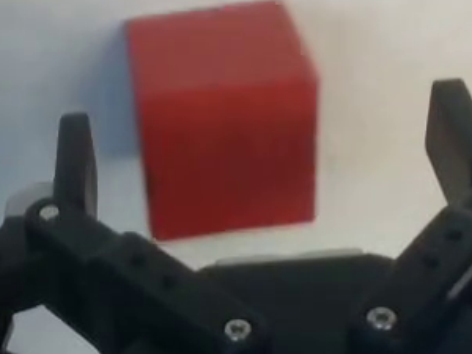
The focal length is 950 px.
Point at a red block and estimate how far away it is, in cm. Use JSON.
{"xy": [227, 85], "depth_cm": 24.0}
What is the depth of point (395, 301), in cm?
13.6
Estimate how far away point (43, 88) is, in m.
0.30
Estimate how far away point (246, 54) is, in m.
0.25
